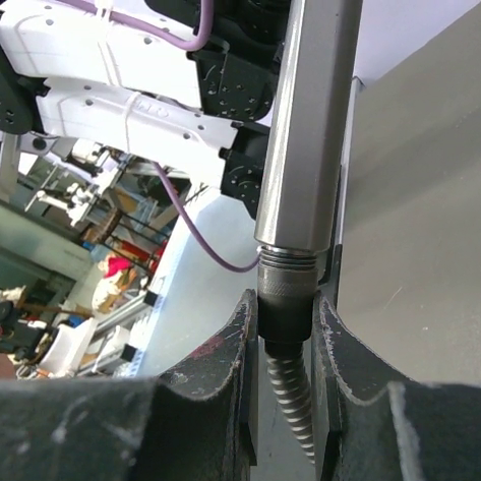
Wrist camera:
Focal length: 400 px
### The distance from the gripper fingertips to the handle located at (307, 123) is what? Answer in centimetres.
6.4 cm

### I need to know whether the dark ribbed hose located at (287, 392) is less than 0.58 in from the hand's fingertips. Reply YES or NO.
NO

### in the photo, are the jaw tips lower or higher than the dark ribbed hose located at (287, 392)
higher

